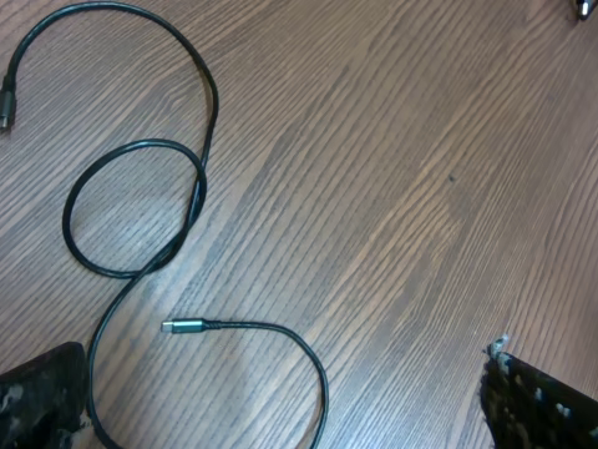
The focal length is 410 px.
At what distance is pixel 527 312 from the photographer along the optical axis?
41.9 centimetres

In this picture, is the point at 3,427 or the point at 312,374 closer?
the point at 3,427

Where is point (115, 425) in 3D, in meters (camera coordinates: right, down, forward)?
(-0.126, 0.138, 0.273)

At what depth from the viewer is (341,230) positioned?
361mm

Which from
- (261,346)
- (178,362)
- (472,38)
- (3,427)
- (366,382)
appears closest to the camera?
(3,427)

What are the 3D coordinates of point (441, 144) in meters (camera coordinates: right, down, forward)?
(0.146, -0.083, 0.419)

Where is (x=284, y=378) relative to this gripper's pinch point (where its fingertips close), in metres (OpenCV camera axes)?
(-0.008, 0.088, 0.225)

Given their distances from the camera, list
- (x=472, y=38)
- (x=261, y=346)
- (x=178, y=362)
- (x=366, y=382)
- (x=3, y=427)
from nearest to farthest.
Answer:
(x=3, y=427), (x=178, y=362), (x=261, y=346), (x=366, y=382), (x=472, y=38)

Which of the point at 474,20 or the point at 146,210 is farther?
the point at 474,20

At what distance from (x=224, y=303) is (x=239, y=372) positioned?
53mm

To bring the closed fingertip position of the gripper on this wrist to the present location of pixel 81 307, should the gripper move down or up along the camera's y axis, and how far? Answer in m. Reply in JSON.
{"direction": "down", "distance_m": 0.024}

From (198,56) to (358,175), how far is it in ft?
0.569

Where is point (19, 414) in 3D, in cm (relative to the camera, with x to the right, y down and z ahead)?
(-5.0, 3.4, 7.1)

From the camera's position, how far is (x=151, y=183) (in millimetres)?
310

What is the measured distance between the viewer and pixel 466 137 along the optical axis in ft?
1.417

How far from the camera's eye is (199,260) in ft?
1.027

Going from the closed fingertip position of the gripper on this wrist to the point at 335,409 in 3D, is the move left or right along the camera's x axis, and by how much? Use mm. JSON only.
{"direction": "right", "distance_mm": 33}

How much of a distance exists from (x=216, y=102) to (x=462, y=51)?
292 millimetres

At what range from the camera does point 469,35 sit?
46.1 centimetres

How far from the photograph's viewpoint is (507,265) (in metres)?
0.421

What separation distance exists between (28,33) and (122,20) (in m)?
0.070

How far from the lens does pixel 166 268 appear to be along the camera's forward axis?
0.304 meters

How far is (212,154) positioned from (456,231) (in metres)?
0.248

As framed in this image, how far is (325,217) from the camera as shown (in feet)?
1.173

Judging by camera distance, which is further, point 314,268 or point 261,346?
point 314,268

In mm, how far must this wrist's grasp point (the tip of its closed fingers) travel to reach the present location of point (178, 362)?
227

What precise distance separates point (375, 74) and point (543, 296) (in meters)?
0.291
